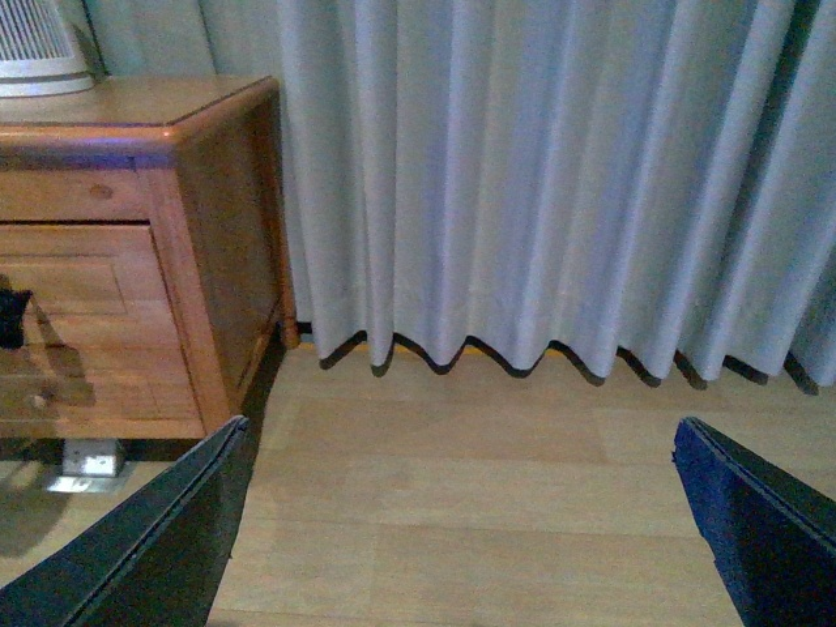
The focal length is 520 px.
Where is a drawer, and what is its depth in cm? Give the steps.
Location: (35, 195)
Edges: (73, 167), (73, 220)
Span in pixels = 220 - 167 = 53 px
True span ~ 5.5 cm
Distance from the camera = focal length * true span / span in pixels = 520 * 5.5 / 53 = 54.0 cm
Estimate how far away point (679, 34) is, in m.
0.639
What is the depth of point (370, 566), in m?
0.655
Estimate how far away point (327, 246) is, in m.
0.880
